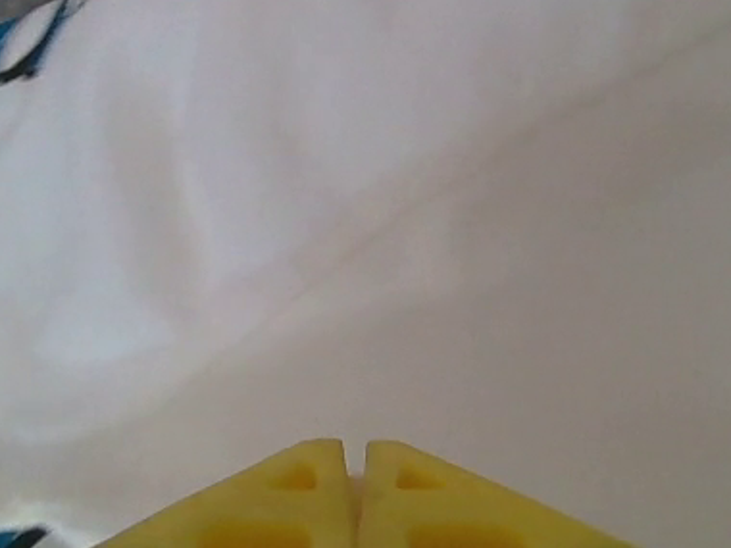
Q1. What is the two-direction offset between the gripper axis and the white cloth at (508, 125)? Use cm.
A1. Right 2.8 centimetres, then up 2.1 centimetres.

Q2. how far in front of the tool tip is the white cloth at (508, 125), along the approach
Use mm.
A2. 69 millimetres.

